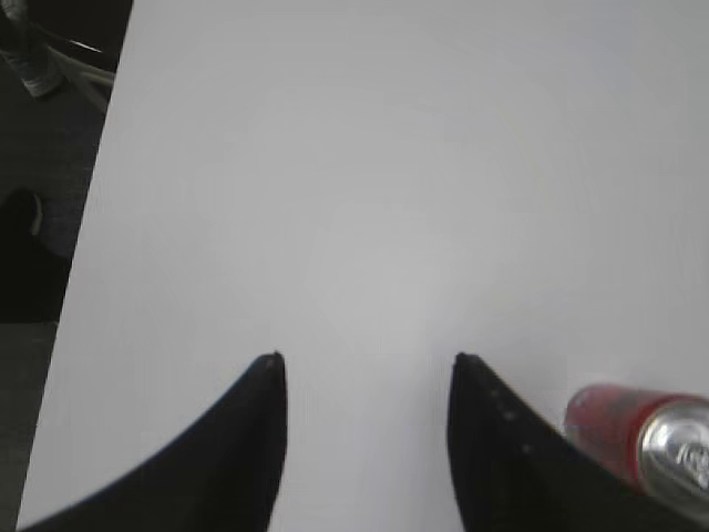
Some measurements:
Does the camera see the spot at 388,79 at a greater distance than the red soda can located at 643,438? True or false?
True.
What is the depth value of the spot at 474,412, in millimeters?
96 mm.
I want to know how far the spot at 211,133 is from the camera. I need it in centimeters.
45.5 cm.
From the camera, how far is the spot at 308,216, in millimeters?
427 mm.
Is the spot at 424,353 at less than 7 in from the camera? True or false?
False.
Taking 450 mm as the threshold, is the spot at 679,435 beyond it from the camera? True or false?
False.
